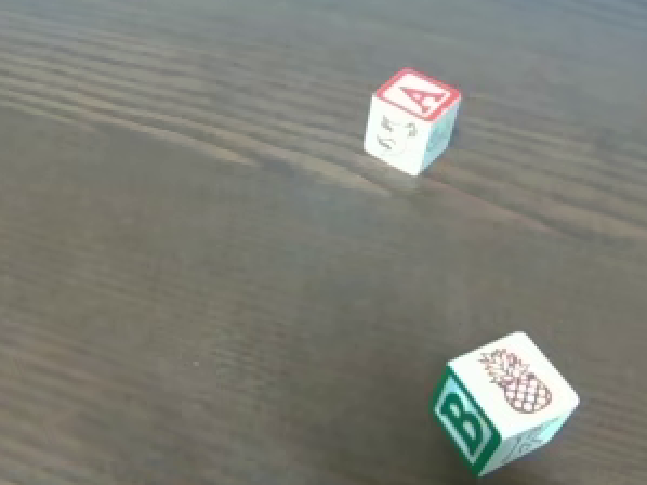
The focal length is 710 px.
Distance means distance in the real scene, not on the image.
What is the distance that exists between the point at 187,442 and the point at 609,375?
0.505ft

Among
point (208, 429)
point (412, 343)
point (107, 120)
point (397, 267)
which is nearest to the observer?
point (208, 429)

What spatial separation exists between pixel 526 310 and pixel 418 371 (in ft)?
0.181

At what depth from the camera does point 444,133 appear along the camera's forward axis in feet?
1.068

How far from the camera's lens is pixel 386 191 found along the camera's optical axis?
0.314 m

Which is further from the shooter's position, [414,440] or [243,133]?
[243,133]

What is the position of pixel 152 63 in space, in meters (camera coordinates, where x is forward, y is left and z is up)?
(0.363, 0.088, 0.091)

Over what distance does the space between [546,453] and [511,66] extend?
231 millimetres

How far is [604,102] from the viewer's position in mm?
378

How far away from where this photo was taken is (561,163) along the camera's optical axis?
1.113 ft

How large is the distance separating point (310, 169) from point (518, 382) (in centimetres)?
14.4

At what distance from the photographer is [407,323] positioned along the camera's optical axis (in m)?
0.265

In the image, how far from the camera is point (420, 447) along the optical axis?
230 mm

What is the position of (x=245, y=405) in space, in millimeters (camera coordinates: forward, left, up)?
(234, 27, -55)

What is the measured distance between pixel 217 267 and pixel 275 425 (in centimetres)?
7.3

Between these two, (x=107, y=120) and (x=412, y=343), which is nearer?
(x=412, y=343)

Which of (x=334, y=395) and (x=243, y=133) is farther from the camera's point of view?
(x=243, y=133)

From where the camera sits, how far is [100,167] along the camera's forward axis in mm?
307

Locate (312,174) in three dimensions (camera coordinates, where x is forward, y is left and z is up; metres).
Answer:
(0.318, 0.005, 0.030)

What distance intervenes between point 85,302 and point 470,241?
15.7 cm

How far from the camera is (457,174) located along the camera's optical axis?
0.327 metres

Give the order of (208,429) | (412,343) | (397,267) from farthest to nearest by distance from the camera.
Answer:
1. (397,267)
2. (412,343)
3. (208,429)

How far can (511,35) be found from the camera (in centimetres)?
41.6
